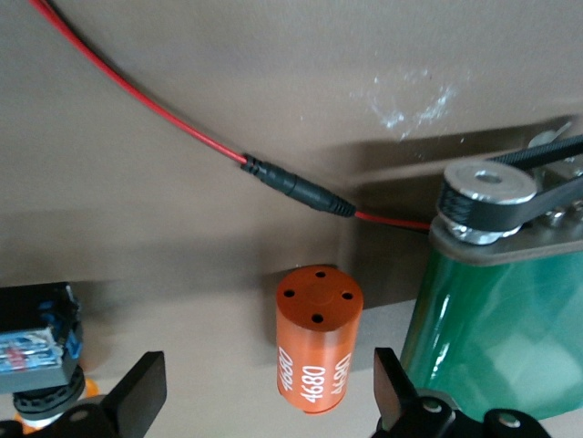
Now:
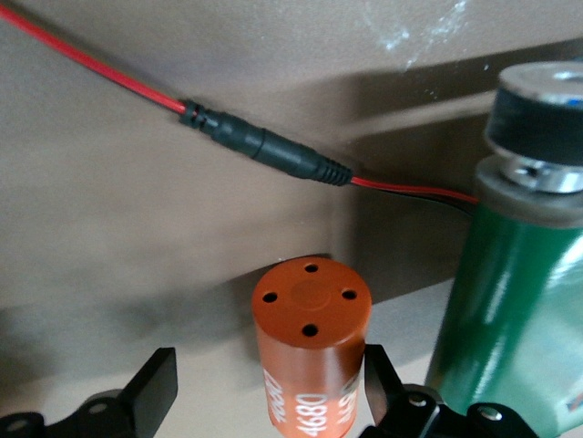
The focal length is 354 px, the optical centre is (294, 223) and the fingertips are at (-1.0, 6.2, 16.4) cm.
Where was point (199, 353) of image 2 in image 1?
[228, 332]
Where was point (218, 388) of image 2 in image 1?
[238, 362]
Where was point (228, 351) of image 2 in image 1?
[250, 333]
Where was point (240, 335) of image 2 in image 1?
[262, 321]
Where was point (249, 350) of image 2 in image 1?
[266, 333]
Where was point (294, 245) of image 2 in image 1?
[309, 256]
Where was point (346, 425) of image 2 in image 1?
[338, 397]
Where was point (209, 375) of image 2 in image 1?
[232, 351]
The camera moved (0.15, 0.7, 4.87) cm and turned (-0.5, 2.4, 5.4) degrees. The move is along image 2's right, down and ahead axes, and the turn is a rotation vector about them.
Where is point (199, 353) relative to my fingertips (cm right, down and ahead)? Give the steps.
In image 1: (228, 332)
Lens distortion: small
Without the rotation = (228, 332) rotated by (0.5, -2.4, -5.4) degrees = (223, 336)
Disparity in x = 223 - 199 = 24 px
Pixels from centre = 223 - 294 = -71 px
Depth = (focal length · move right - pixels from centre · move ahead) / disparity = (354 · 0.15 - (-71) · 4.87) / 24 = (53.1 - (-345.77)) / 24 = 398.87 / 24 = 16.6 cm
Right of the camera = (x - centre x) · depth / focal length = (199 - 294) · 16.6 / 354 = -4.5 cm
Down from the camera = (y - centre y) · depth / focal length = (353 - 223) · 16.6 / 354 = 6.1 cm
From the fingertips = (right, down, depth) - fingertips = (-4.5, 6.1, 16.6) - (-1.0, 6.2, 16.4) = (-3.5, -0.1, 0.2) cm
Between the fingers? maybe
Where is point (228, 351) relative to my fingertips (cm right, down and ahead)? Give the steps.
In image 1: (250, 333)
Lens distortion: small
Without the rotation = (250, 333) rotated by (0.5, -2.4, -5.4) degrees = (245, 335)
Disparity in x = 245 - 228 = 17 px
Pixels from centre = 245 - 294 = -49 px
Depth = (focal length · move right - pixels from centre · move ahead) / disparity = (354 · 0.15 - (-49) · 4.87) / 17 = (53.1 - (-238.63)) / 17 = 291.73 / 17 = 17.2 cm
Right of the camera = (x - centre x) · depth / focal length = (228 - 294) · 17.2 / 354 = -3.2 cm
Down from the camera = (y - centre y) · depth / focal length = (351 - 223) · 17.2 / 354 = 6.2 cm
From the fingertips = (right, down, depth) - fingertips = (-3.2, 6.2, 17.2) - (-1.0, 6.2, 16.4) = (-2.2, 0.0, 0.8) cm
Between the fingers? maybe
